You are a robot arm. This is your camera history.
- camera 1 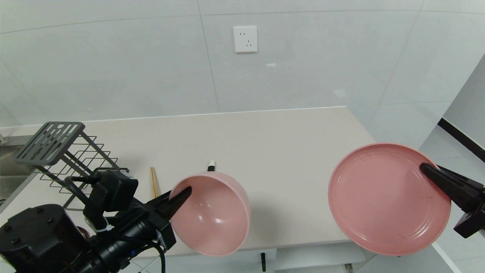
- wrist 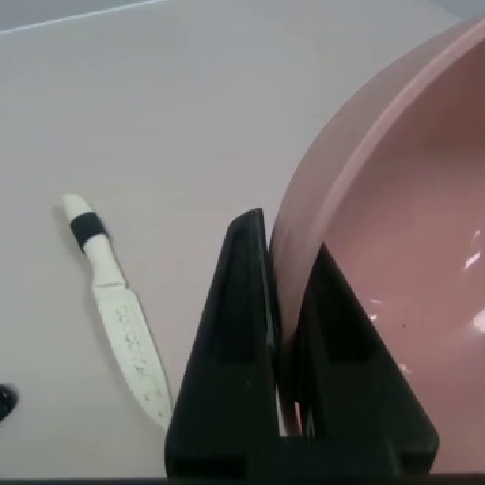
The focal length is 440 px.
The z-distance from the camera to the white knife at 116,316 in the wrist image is 11.5 inches.
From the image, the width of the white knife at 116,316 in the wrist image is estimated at 1.1 inches.
